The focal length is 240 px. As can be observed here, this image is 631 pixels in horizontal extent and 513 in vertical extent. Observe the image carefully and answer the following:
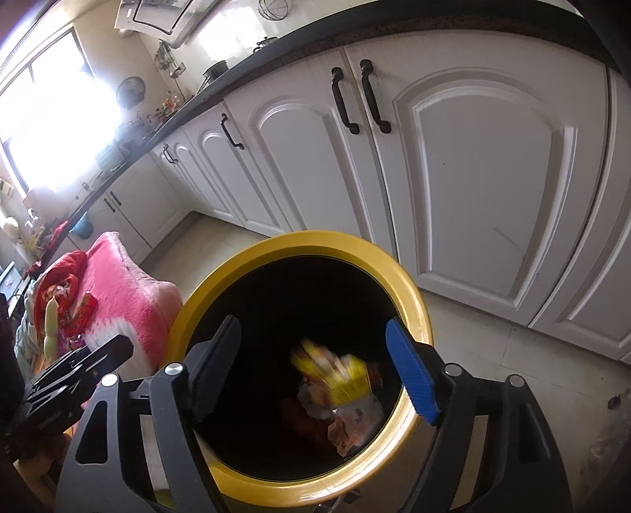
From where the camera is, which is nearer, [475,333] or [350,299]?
[350,299]

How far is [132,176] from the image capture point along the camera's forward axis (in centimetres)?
125.4

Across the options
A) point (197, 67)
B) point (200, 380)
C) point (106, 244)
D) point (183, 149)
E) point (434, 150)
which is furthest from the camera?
point (197, 67)

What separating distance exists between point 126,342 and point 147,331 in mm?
80

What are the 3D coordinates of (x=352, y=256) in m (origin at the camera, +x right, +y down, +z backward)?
(0.038, -0.002, -0.233)

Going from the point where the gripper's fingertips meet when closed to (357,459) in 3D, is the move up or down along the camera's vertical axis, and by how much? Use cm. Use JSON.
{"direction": "down", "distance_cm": 9.2}

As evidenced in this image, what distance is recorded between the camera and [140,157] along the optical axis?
1.255 metres

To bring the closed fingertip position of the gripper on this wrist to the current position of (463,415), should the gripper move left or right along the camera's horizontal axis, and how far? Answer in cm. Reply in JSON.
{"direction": "right", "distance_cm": 4.2}

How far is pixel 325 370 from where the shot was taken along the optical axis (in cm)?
28.9

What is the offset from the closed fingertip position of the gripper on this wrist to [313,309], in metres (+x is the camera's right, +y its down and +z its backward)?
(-0.001, 0.031, -0.192)

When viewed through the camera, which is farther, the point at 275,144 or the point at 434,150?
the point at 275,144

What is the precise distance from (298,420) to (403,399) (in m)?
0.262

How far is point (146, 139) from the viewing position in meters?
1.412

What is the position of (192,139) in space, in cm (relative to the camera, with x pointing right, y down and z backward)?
(-48.4, -47.7, -79.3)

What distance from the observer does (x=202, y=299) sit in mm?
270

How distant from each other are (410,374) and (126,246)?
188.7 cm

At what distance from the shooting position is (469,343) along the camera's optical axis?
0.514 meters

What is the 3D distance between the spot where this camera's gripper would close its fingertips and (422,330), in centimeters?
8.0

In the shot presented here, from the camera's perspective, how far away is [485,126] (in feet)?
0.750

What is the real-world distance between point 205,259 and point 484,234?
4.371ft

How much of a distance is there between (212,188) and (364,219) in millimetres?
816

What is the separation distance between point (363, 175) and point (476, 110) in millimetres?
270

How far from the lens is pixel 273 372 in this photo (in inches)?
13.77

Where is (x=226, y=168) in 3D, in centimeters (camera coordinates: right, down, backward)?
(-32.1, -33.4, -80.6)

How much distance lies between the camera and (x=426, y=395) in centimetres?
6.6

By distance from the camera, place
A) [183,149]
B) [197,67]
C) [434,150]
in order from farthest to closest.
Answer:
[197,67]
[183,149]
[434,150]

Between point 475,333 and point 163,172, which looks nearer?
point 475,333
